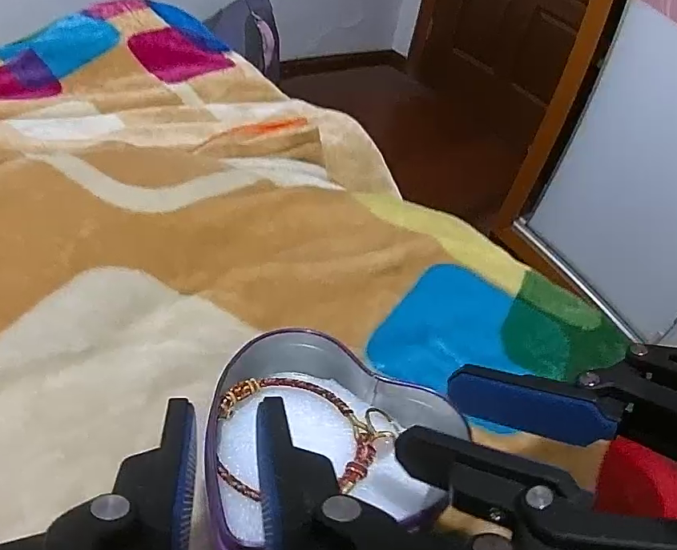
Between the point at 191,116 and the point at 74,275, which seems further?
the point at 191,116

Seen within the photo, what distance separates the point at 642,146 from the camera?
93.9cm

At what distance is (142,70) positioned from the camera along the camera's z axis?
534mm

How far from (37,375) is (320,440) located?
0.414 ft

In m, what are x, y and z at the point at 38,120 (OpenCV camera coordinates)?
(-0.315, -0.174, 0.442)

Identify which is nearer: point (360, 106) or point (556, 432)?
point (556, 432)

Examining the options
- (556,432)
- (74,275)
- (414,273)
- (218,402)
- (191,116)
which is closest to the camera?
(556,432)

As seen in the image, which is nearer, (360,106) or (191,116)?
(191,116)

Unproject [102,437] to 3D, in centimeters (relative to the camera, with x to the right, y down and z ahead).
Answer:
(-9.4, 6.7, 17.6)

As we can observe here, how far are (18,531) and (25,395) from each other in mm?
63

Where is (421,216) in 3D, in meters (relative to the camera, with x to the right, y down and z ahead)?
(0.057, -0.040, 0.335)

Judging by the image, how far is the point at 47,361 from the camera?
190mm

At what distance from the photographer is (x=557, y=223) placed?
47.32 inches

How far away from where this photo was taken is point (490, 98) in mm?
1831

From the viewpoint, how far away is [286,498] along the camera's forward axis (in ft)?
0.29

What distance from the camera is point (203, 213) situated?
0.905 feet

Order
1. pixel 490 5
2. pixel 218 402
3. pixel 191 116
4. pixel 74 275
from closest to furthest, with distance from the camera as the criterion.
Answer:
pixel 218 402, pixel 74 275, pixel 191 116, pixel 490 5

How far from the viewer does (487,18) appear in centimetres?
168.4

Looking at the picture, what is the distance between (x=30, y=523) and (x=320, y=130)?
1.447ft

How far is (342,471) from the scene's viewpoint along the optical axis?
0.17 m

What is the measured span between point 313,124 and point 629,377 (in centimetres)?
39.7

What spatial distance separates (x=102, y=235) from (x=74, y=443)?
114 millimetres

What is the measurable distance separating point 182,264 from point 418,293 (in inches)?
5.11
